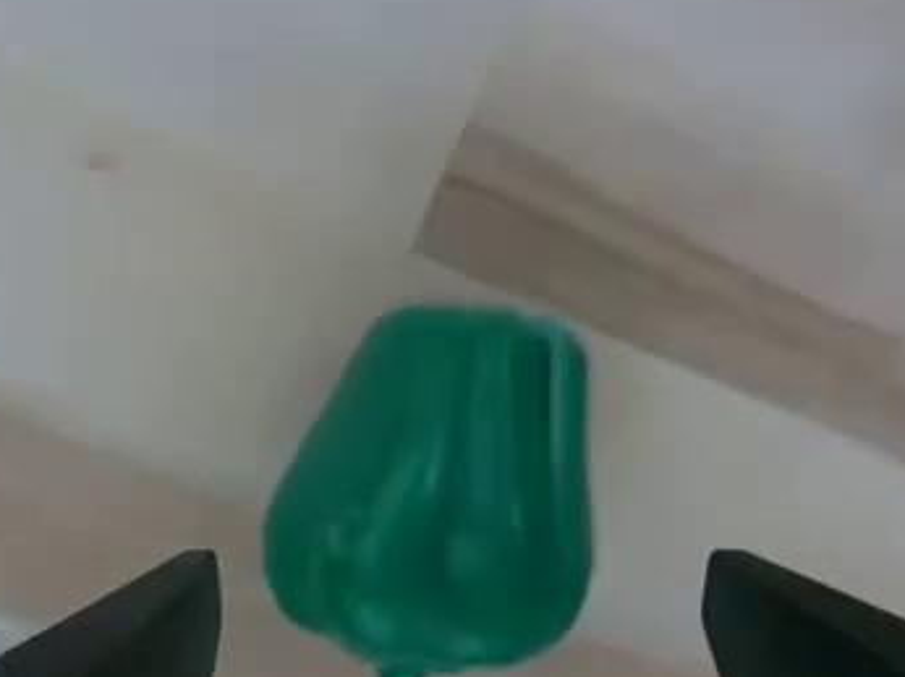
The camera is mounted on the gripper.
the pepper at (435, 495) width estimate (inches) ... 1.7
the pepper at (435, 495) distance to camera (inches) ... 4.4
